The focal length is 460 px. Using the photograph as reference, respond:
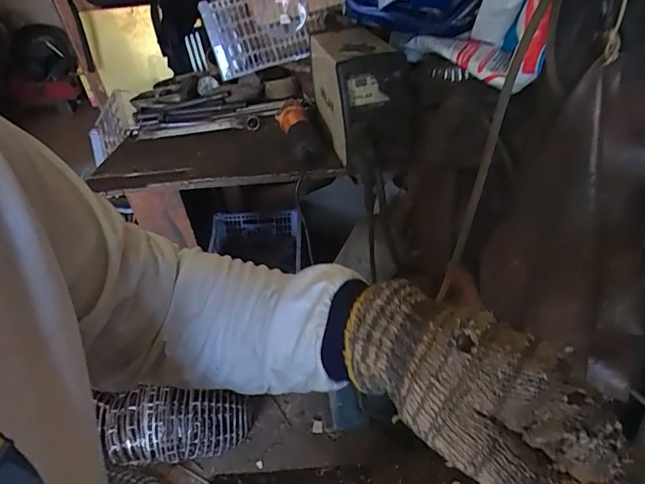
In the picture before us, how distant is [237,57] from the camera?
1269 millimetres

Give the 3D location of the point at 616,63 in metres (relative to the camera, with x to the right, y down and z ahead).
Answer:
(0.439, -0.266, 0.680)

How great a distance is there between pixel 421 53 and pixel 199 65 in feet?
3.043

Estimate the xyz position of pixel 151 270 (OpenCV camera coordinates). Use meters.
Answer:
(-0.116, 0.019, 0.309)

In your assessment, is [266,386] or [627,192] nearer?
[266,386]

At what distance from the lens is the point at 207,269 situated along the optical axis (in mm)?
342

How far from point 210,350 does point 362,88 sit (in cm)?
69.5

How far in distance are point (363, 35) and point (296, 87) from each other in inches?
11.34

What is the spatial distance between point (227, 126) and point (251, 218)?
1.861 ft

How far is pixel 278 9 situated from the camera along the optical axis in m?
1.194

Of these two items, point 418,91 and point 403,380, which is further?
point 418,91

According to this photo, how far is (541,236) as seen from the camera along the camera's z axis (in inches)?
32.20

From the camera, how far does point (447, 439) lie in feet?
0.803

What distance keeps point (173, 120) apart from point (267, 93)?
0.291 m

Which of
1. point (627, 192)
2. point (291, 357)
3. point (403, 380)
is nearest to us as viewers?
point (403, 380)

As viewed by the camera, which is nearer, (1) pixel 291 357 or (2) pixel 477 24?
(1) pixel 291 357

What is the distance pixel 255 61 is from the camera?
1248 mm

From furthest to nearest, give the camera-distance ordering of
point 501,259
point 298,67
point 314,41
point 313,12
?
1. point 298,67
2. point 313,12
3. point 314,41
4. point 501,259

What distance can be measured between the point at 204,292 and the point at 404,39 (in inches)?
38.01

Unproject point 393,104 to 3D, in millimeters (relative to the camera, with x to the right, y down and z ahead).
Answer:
(137, -265, 879)

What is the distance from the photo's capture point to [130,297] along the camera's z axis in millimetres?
285

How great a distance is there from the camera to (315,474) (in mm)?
372

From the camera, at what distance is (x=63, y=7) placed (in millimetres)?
1771
